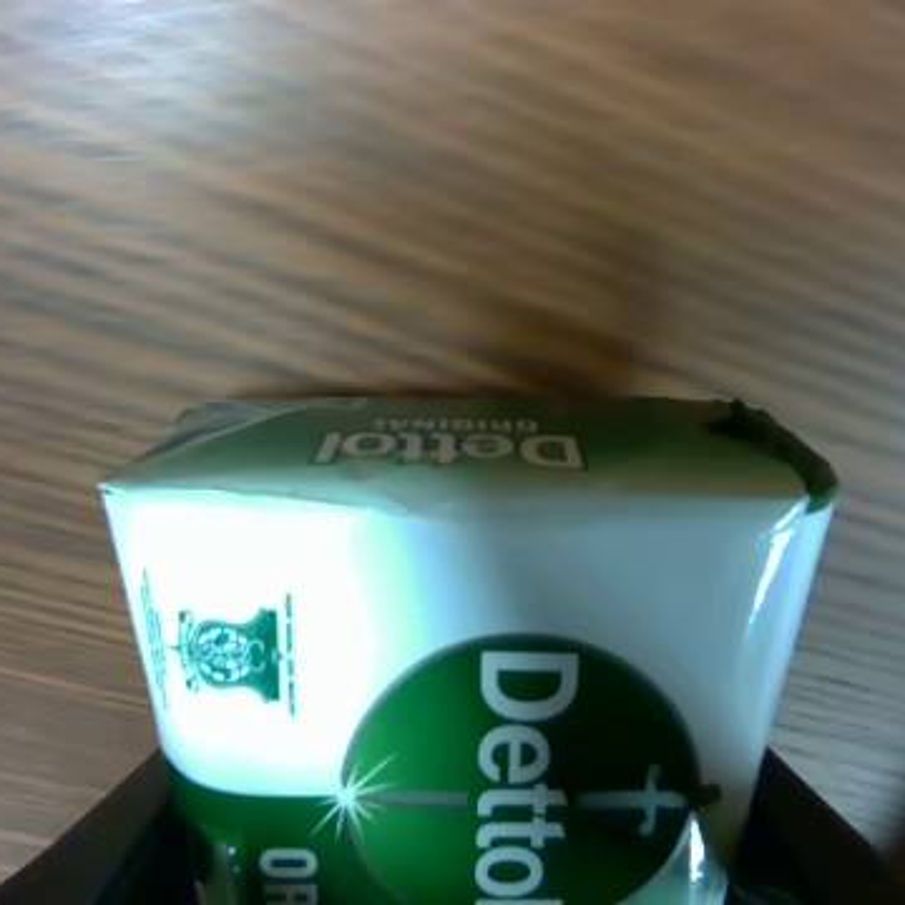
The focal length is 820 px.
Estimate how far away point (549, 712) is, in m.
0.063
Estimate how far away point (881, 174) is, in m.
0.087
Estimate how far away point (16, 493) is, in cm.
9.5
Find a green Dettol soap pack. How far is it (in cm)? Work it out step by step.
Pixel: (471, 592)
Endpoints: (142, 652), (790, 652)
Span in the image = 790 - 142 = 648 px
Real span ≈ 5.1 cm
Distance from the camera = focal length × real span / span in the image = 820 × 5.1 / 648 = 6.5 cm
